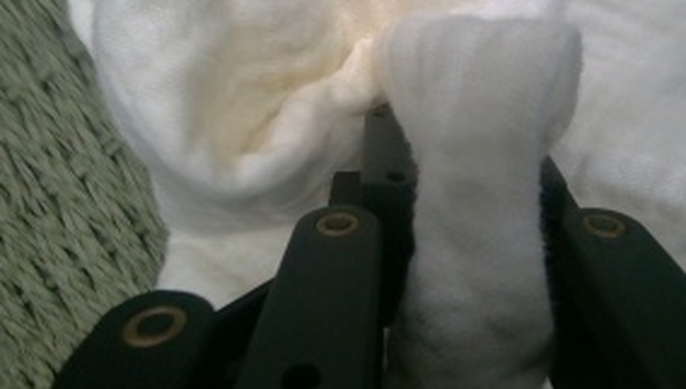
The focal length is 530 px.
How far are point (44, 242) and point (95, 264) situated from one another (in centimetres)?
1.5

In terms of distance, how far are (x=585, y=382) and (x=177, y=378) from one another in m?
0.049

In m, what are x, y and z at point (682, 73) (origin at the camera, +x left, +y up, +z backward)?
(-0.073, 0.026, -0.103)

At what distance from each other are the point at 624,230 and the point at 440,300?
2.8cm

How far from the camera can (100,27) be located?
0.098 m

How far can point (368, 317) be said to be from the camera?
0.199ft

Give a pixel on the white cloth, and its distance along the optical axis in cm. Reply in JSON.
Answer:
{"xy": [257, 51], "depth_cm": 10.7}

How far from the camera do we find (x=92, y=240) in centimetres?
14.6

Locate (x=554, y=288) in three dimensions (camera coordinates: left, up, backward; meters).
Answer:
(-0.032, -0.014, -0.076)

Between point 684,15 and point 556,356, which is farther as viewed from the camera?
point 684,15

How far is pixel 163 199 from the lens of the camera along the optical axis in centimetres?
12.2

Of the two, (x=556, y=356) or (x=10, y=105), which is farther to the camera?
(x=10, y=105)

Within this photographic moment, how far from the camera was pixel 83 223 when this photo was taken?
145mm

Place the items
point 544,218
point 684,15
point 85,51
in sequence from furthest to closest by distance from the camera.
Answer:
point 85,51, point 684,15, point 544,218

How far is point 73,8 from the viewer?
136 mm

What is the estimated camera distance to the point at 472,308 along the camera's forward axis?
7.4 cm

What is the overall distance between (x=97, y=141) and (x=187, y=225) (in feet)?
0.124

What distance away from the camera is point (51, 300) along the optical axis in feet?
0.494
